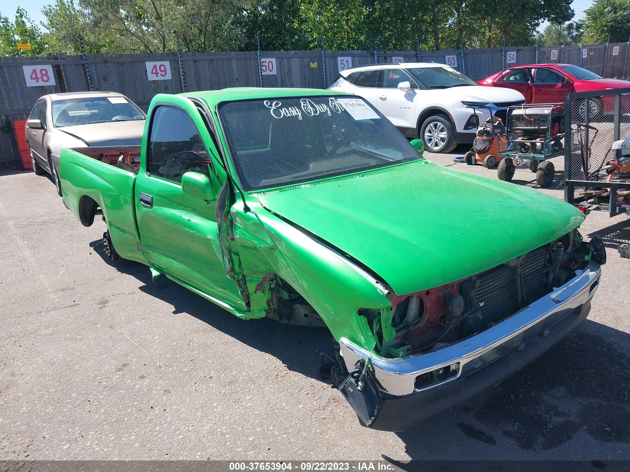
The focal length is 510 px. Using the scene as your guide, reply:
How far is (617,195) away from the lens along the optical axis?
213 inches

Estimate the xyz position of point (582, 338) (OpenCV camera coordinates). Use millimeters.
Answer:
(1975, 759, 3748)

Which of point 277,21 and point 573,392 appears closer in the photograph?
point 573,392

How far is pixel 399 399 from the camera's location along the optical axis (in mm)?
2381

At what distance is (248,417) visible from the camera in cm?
312

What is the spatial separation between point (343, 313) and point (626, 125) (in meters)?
5.33

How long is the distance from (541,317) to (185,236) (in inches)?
98.4

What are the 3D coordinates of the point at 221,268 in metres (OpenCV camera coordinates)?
(-0.66, 0.23, 3.59)

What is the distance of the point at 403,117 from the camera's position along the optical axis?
455 inches

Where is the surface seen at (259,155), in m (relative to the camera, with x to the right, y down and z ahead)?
(-0.39, -0.57, 3.58)

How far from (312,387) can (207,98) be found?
2.24 metres

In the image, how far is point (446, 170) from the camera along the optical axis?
4.02 metres

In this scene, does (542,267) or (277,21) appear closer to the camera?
(542,267)

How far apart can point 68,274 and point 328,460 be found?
4.02 meters

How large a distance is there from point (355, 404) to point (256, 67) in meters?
16.4

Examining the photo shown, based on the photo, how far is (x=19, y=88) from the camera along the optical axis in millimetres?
13337

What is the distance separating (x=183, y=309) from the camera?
461 centimetres

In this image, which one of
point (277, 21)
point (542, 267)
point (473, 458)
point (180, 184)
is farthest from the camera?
point (277, 21)

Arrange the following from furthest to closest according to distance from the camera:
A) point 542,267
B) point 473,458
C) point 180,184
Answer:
point 180,184 > point 542,267 > point 473,458

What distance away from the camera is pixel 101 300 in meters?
4.89

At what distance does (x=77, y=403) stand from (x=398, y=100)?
9.91 metres

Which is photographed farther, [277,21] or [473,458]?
[277,21]

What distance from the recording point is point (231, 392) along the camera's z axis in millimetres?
3373
